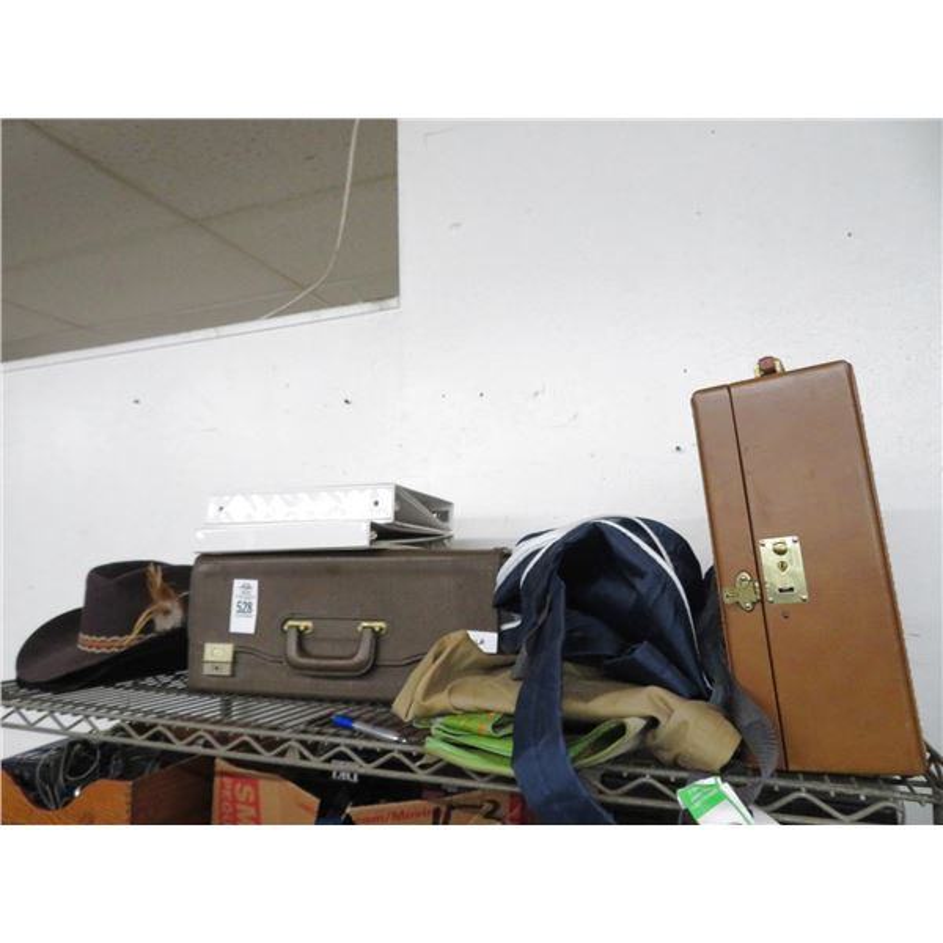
Let me know the depth of the blue fabric bag. [millimetres]
Answer:
941 mm
camera to the brown cowboy hat distance pls
[millimetres]
Answer:
1215 mm
Report the point-to-point distance between the brown cowboy hat at x=113, y=629 and the blue fabric bag at x=605, y=627. [millimetres]
Answer:
767 mm
How far does the camera sit from the brown leather suitcase at x=808, y=569? [millimetres]
Answer:
793 mm
Camera-to-spot at pixel x=821, y=783 range? [millimetres]
Answer:
774 mm
Camera-to-spot at pixel x=590, y=264 range? [millimetres]
Answer:
1376 mm
From the camera, how far is the khaki cloth? [millimetres]
Answer:
848 mm
The brown leather suitcase at x=808, y=569 and the spot at pixel x=554, y=197: distance? [millimetres]
Answer:
882 mm
